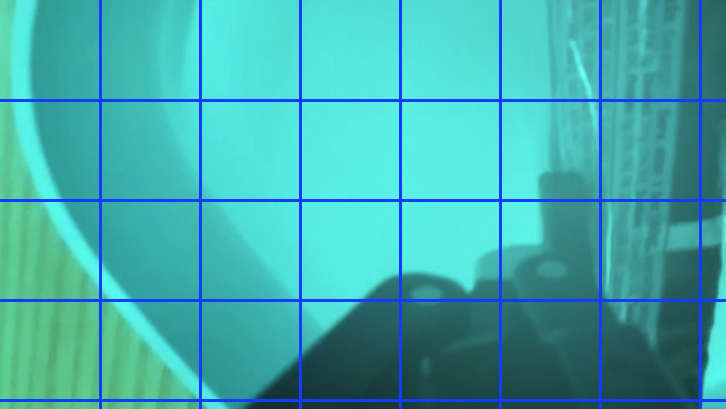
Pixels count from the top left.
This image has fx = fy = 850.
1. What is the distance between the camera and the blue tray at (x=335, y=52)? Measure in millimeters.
184 mm or so.
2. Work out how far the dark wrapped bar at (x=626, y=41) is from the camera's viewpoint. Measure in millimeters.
The depth is 146 mm.
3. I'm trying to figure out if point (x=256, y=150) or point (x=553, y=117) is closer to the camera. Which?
Point (x=553, y=117), I think.
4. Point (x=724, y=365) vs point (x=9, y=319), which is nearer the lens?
Point (x=724, y=365) is nearer.
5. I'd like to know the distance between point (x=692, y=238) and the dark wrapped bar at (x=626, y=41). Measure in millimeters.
My estimate is 44 mm.
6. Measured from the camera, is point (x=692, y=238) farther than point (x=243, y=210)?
no
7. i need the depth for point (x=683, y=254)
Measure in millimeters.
Looks like 164 mm.
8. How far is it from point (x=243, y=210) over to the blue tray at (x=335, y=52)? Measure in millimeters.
~44 mm
